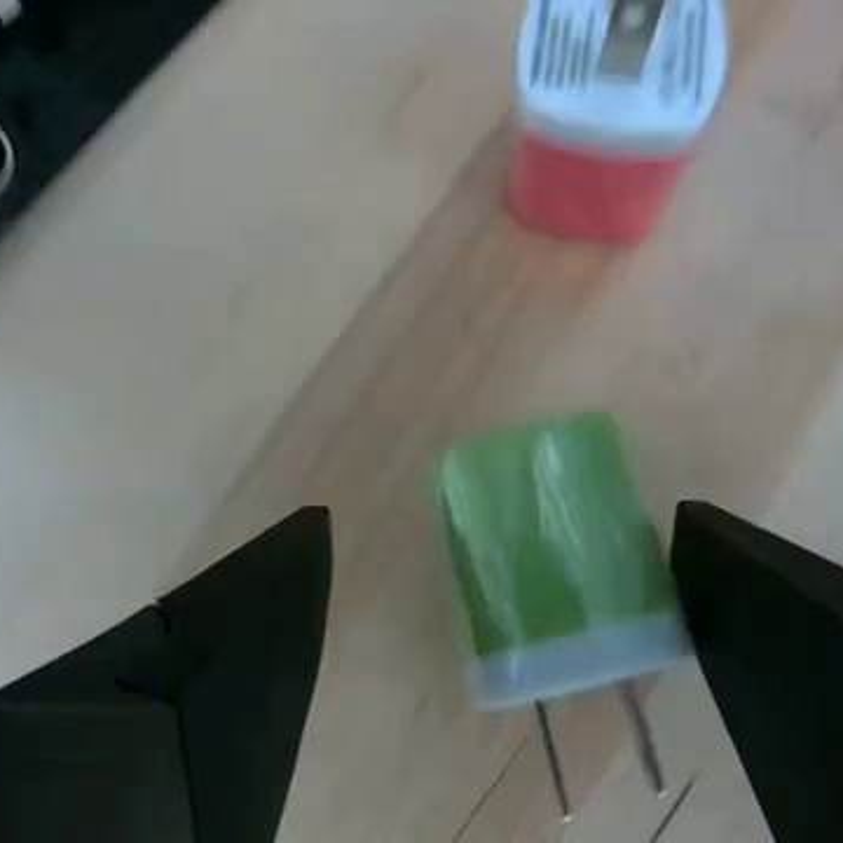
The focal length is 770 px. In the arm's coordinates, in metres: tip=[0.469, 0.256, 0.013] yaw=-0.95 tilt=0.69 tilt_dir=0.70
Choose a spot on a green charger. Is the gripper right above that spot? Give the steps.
Green charger: at (551, 558)
Where the gripper would land: (522, 544)
Error right in the image ≈ 0.003 m
Error up in the image ≈ -0.004 m
Image right, in the arm's axes = (cos(yaw), sin(yaw)) = (cos(-0.95), sin(-0.95)) = (0.582, -0.813)
Image up, in the arm's axes = (-sin(yaw), cos(yaw)) = (0.813, 0.582)
Move = error right · image right + error up · image up = 0.003 · (0.582, -0.813) + (-0.004) · (0.813, 0.582) = (-0.002, -0.005) m
Target = tip + move = (0.469, 0.256) + (-0.002, -0.005) = (0.467, 0.251) m
Length of the move = √((-0.002)² + (-0.005)²) = 0.005 m
Lined up (within 0.02 m)? 0.005 < 0.02, so yes
